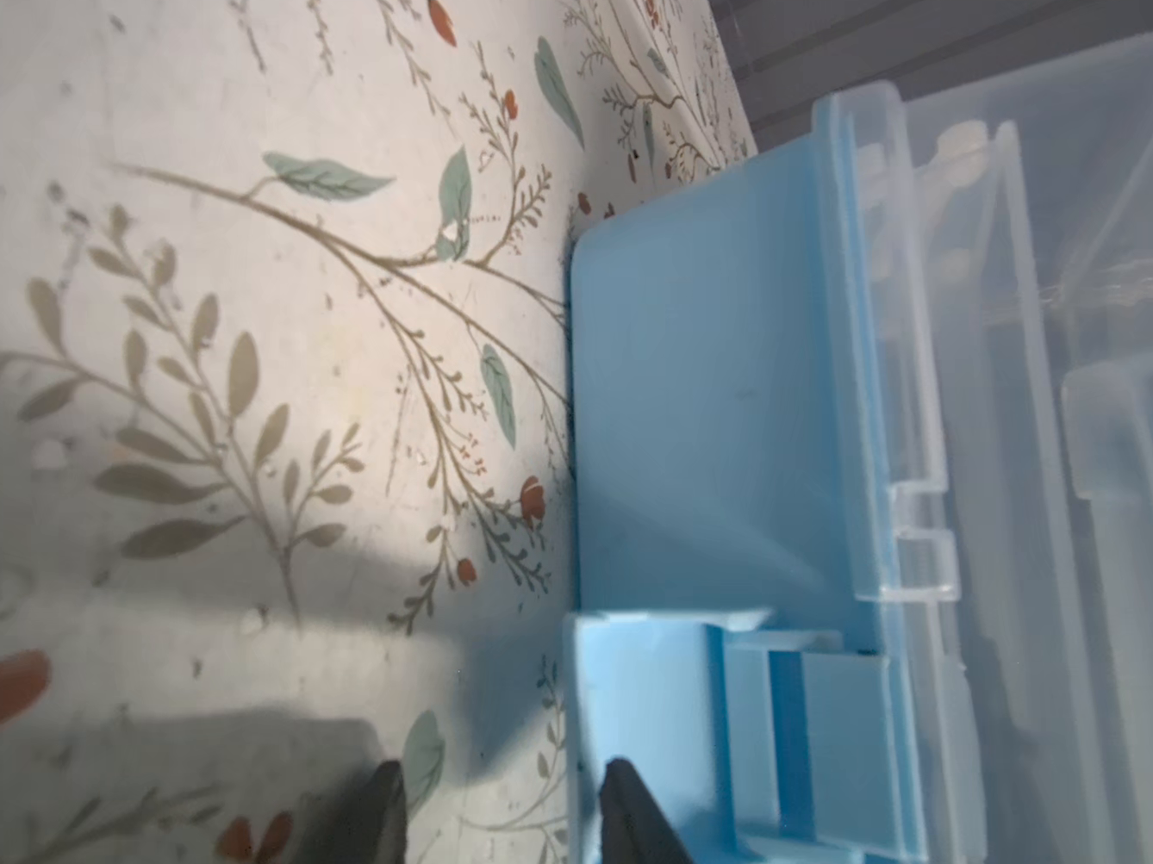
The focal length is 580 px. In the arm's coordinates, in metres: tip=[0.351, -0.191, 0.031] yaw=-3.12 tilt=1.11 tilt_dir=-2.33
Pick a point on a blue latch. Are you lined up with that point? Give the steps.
Blue latch: pixel (649, 706)
Going straight down, the gripper lands at: (415, 782)
Error right in the image ≈ 0.025 m
Error up in the image ≈ 0.011 m
Image right, in the arm's axes = (cos(yaw), sin(yaw)) = (cos(-3.12), sin(-3.12)) = (-1.000, -0.022)
Image up, in the arm's axes = (-sin(yaw), cos(yaw)) = (0.022, -1.000)
Move = error right × image right + error up × image up = 0.025 × (-1.000, -0.022) + 0.011 × (0.022, -1.000) = (-0.025, -0.012) m
New position = tip + move = (0.351, -0.191) + (-0.025, -0.012) = (0.326, -0.203) m
Distance to move = √((-0.025)² + (-0.012)²) = 0.028 m
Lined up (within 0.02 m)? 0.028 ≥ 0.02, so no
